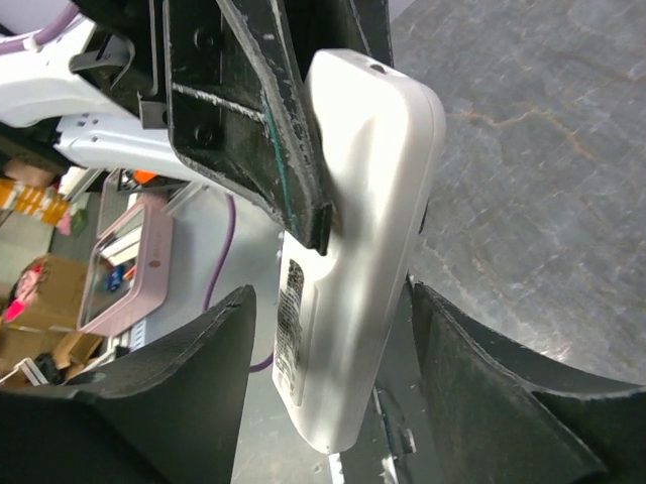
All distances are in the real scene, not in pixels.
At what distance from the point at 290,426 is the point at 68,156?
13.73 inches

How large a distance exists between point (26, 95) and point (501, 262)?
40.0 centimetres

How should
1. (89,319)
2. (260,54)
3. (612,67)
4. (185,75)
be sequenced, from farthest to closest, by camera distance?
1. (89,319)
2. (612,67)
3. (185,75)
4. (260,54)

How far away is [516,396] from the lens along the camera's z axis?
0.205 feet

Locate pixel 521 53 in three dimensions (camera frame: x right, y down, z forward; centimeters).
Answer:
(19.6, -18.6, 42.2)

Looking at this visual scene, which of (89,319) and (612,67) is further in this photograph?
(89,319)

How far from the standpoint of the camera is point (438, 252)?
40.4 cm

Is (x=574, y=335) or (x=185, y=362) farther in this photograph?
(x=574, y=335)

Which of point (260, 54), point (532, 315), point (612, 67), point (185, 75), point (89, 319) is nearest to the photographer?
point (260, 54)

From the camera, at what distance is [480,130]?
16.60 inches

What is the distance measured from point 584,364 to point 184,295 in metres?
0.548

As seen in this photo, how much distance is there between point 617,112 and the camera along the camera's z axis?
1.115ft

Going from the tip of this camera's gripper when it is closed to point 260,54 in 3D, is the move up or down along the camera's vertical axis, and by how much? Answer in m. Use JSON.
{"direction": "up", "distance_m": 0.063}

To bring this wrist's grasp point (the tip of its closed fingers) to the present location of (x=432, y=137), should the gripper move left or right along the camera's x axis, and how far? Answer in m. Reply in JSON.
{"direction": "right", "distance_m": 0.019}

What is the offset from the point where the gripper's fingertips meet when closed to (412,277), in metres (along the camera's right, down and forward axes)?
(0.082, 0.017, 0.264)

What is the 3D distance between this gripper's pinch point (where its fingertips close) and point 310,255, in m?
0.030

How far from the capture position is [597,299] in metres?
0.302

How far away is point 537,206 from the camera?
0.356m

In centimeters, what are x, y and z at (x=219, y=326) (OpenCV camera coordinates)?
(-2.4, 2.0, 10.4)

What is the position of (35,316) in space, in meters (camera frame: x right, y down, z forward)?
(-1.608, 0.416, 2.480)

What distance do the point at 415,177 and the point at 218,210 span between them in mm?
636

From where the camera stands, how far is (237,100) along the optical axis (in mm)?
132

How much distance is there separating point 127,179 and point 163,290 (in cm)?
25.5

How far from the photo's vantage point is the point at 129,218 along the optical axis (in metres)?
0.789

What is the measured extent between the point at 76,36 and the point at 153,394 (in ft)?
1.009

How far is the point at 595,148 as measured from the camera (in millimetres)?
341

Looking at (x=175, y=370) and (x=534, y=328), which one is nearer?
(x=175, y=370)
